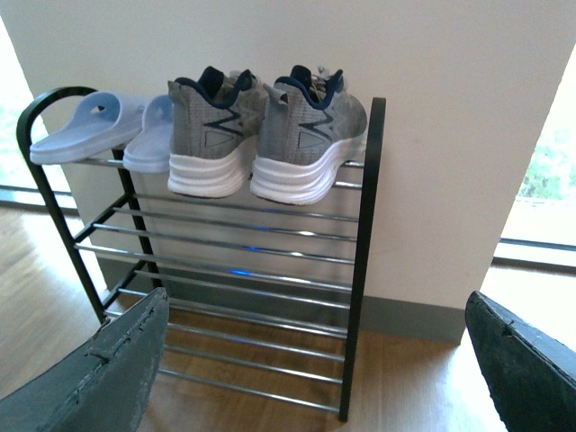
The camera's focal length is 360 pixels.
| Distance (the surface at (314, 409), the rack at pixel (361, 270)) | 41 cm. |
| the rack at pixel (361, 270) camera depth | 44 cm. |
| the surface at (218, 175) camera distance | 38 cm. |
